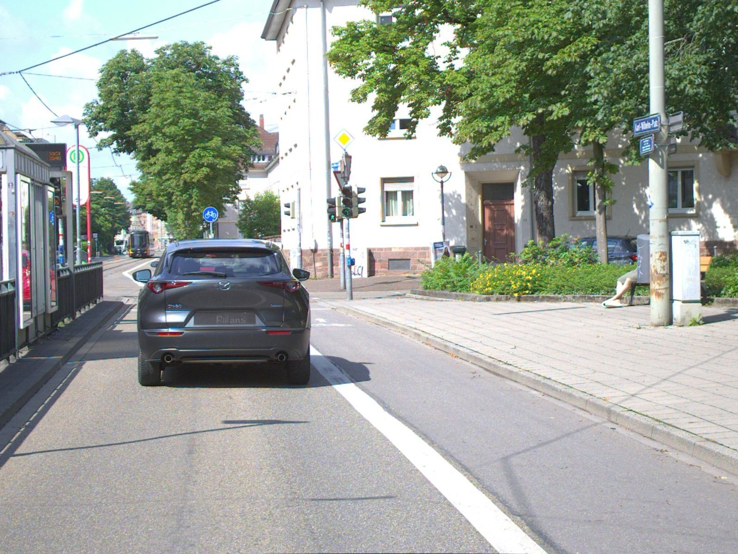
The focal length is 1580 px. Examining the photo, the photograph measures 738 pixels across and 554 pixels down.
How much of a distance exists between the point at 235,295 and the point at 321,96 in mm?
40588

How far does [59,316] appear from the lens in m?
23.1

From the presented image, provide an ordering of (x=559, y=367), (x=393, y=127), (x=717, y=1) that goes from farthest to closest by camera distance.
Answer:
(x=393, y=127), (x=717, y=1), (x=559, y=367)

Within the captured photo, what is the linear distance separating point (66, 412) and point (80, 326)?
481 inches

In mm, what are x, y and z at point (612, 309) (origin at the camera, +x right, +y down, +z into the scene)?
(4264, 564, 27590)

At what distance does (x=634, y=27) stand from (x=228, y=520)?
23590mm

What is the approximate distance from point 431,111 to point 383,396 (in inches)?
1360

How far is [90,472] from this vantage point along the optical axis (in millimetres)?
10487

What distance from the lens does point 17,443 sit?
11859 mm

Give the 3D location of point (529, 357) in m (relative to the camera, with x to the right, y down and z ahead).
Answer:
(1.94, 0.97, 19.19)

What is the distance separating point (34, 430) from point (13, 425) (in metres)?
0.19

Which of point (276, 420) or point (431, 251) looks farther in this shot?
point (431, 251)

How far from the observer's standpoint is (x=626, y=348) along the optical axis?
1967 cm

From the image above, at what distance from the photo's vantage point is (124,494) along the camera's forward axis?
31.3 ft

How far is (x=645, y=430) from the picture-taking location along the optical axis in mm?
12542

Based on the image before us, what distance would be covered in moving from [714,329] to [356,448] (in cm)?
1135

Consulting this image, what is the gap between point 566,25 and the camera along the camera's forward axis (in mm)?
34338

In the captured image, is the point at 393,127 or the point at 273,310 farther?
the point at 393,127

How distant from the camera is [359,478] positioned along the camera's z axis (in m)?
10.2

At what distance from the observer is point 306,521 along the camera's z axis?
8678 millimetres

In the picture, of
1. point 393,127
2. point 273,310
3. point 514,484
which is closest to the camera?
point 514,484

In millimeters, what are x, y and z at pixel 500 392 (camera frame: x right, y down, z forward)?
(1324, 1158, 15928)

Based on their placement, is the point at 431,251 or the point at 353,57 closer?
the point at 353,57
